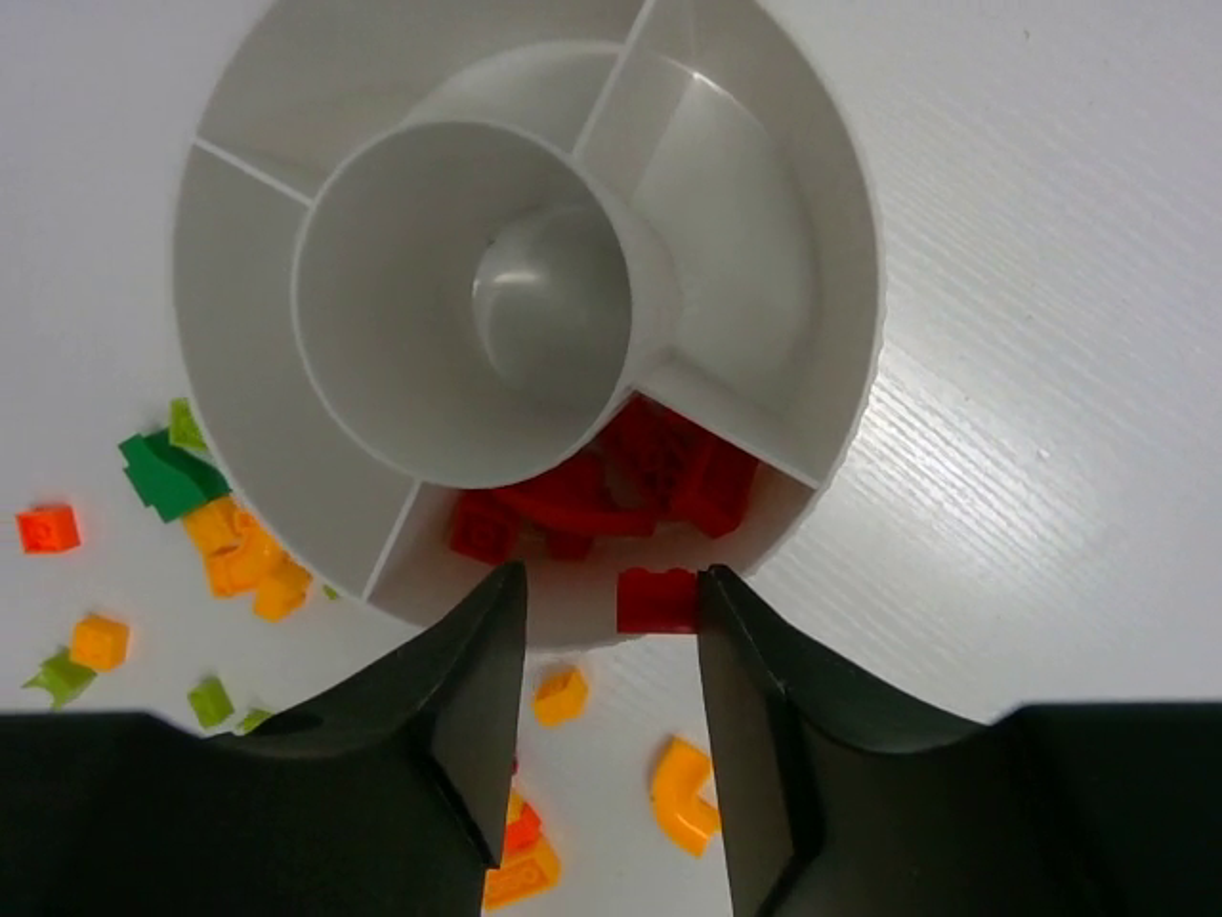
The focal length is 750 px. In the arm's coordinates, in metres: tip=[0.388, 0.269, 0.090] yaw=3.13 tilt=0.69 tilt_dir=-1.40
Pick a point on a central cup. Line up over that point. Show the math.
Central cup: at (485, 300)
Going straight down, the gripper lands at: (640, 515)
Offset right in the image ≈ -0.049 m
Offset up in the image ≈ 0.056 m
Image right, in the arm's axes = (cos(yaw), sin(yaw)) = (cos(3.13), sin(3.13)) = (-1.000, 0.012)
Image up, in the arm's axes = (-sin(yaw), cos(yaw)) = (-0.012, -1.000)
Move = offset right · image right + offset up · image up = -0.049 · (-1.000, 0.012) + 0.056 · (-0.012, -1.000) = (0.048, -0.057) m
New position = tip + move = (0.388, 0.269) + (0.048, -0.057) = (0.436, 0.212) m
Length of the move = √(0.048² + (-0.057)²) = 0.075 m
Lined up to begin with (within 0.02 m)? 0.075 ≥ 0.02, so no
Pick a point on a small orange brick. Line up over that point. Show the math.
Small orange brick: at (100, 639)
Going straight down, the gripper lands at: (640, 515)
Offset right in the image ≈ -0.214 m
Offset up in the image ≈ -0.066 m
Image right, in the arm's axes = (cos(yaw), sin(yaw)) = (cos(3.13), sin(3.13)) = (-1.000, 0.012)
Image up, in the arm's axes = (-sin(yaw), cos(yaw)) = (-0.012, -1.000)
Move = offset right · image right + offset up · image up = -0.214 · (-1.000, 0.012) + (-0.066) · (-0.012, -1.000) = (0.215, 0.063) m
New position = tip + move = (0.388, 0.269) + (0.215, 0.063) = (0.603, 0.332) m
Length of the move = √(0.215² + 0.063²) = 0.224 m
Lined up to begin with (within 0.02 m)? 0.224 ≥ 0.02, so no
